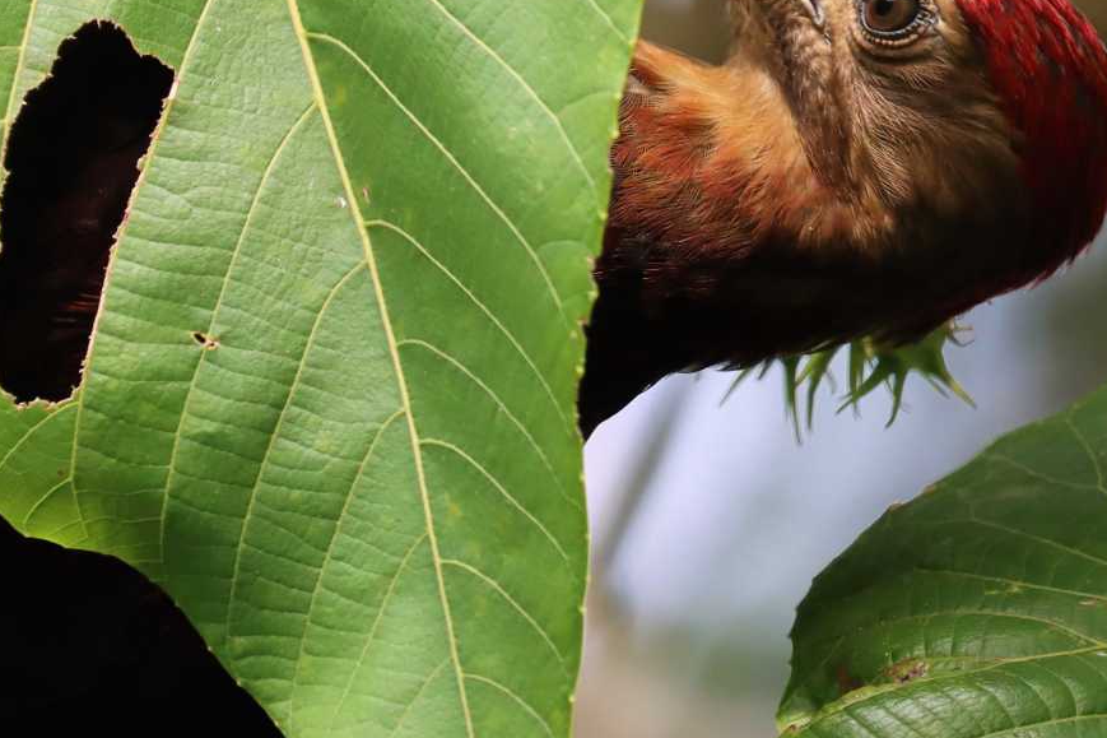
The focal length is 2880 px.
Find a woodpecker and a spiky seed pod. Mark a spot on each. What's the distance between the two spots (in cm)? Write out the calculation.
Woodpecker: at (75, 668), depth ~ 34.0 cm
Spiky seed pod: at (869, 372), depth ~ 36.8 cm
Offset across the image ~ 10.5 cm
Depth offset = 36.8 - 34.0 = 2.8 cm
Total distance = sqrt(offset across the image**2 + depth offset**2) = sqrt(10.5**2 + 2.8**2) = 10.9 cm
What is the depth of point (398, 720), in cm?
25.2
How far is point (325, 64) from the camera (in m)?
0.262
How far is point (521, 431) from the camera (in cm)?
25.4
